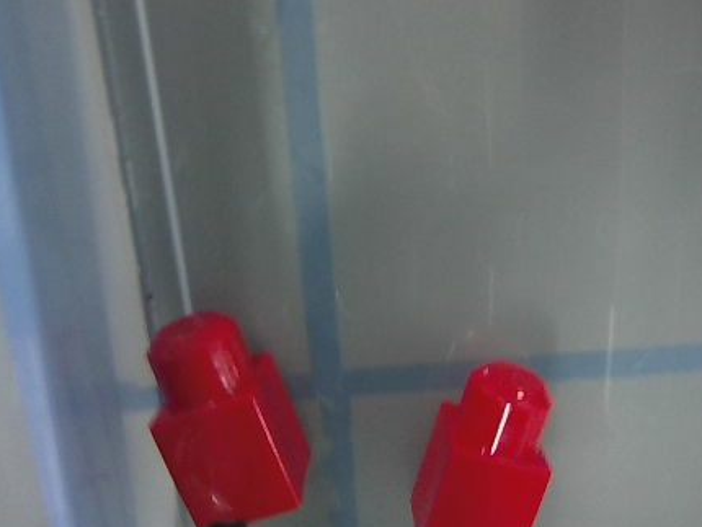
Distance, the surface at (299, 442) to the surface at (363, 340), in centimetres?
3.7

Is distance camera to the surface at (608, 317) smaller than 10 cm?
No

Tell me the distance between the camera and the surface at (474, 480). Answer in centimetres.
21.2

Distance of the surface at (306, 25) from the lens, in centimetres?
21.3

Check whether the distance from the camera to the surface at (469, 380) exceeds 10 cm.
Yes

The surface at (142, 286) is how far from the camera, in centimetres?
23.5

What's the depth of the surface at (363, 340) in this frame, in centimetres?
24.1

